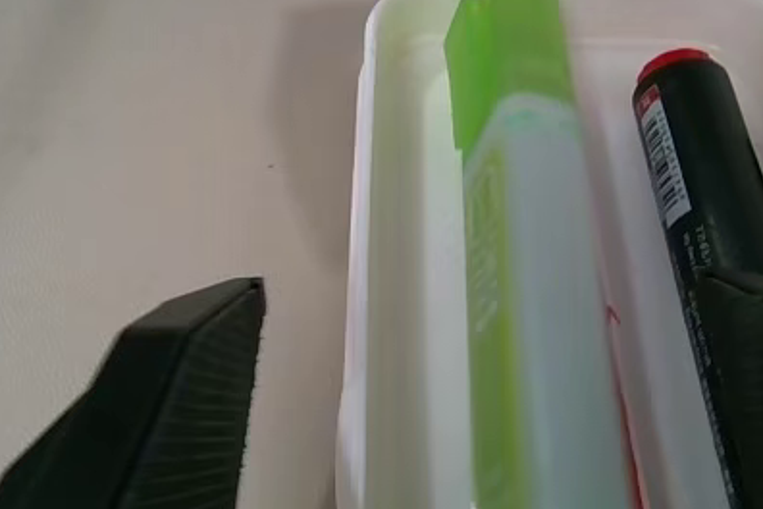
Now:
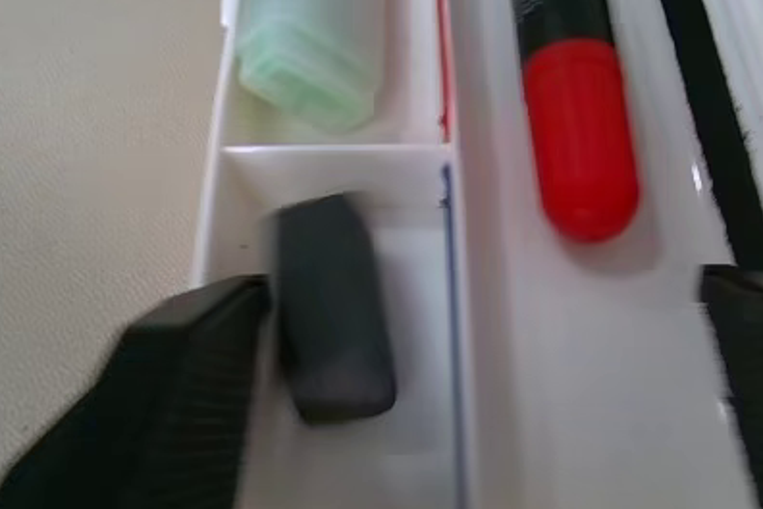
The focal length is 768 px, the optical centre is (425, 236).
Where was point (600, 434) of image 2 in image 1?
out of view
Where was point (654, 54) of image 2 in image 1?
out of view
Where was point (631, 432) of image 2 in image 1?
out of view
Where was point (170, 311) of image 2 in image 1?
on the gripper
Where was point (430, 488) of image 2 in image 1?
out of view
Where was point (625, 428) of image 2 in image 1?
out of view
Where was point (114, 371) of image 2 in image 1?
on the gripper
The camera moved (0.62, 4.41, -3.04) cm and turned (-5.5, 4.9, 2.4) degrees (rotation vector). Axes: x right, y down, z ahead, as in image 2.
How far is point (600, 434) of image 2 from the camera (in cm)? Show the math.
Match in image 1: out of view, so can't triangulate
Estimated depth ≈ 12.5 cm
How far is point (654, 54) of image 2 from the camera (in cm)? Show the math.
Match in image 1: out of view, so can't triangulate
Estimated depth ≈ 16.2 cm
